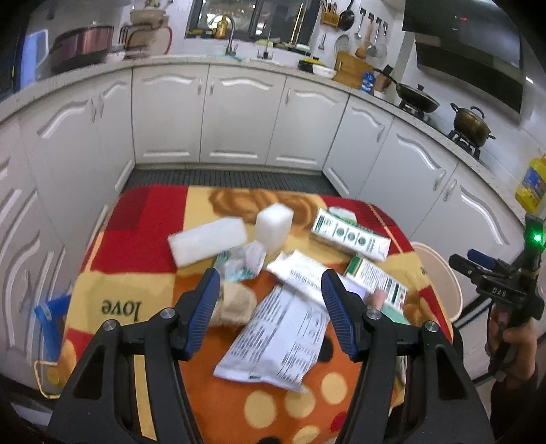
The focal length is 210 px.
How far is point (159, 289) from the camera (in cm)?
21.3
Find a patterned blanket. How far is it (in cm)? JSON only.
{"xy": [129, 276], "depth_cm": 21.2}
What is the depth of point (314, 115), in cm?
126.4
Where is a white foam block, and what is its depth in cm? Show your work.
Pixel: (196, 244)
Edge pixels: (203, 224), (213, 256)
Apparent size = sqrt((213 - 203)^2 + (256 - 224)^2) = 34 px
True size: about 3.7 cm
Depth = focal length * true size / apparent size = 210 * 3.7 / 34 = 22.9 cm
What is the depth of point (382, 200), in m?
1.031
